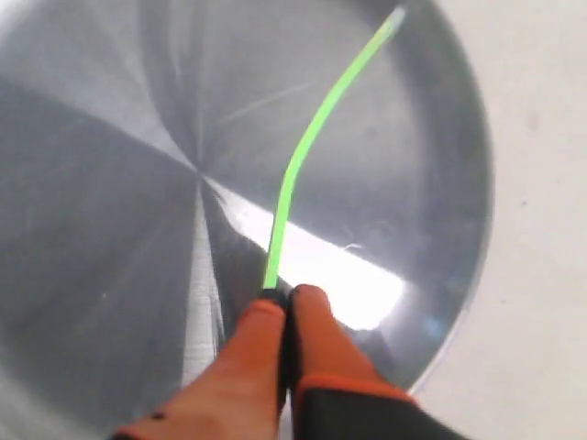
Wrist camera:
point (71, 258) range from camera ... 0.195 metres
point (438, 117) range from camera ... 0.206 metres
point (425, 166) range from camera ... 0.208 metres
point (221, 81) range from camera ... 0.207 metres
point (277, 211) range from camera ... 0.203 metres
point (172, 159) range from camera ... 0.202 metres
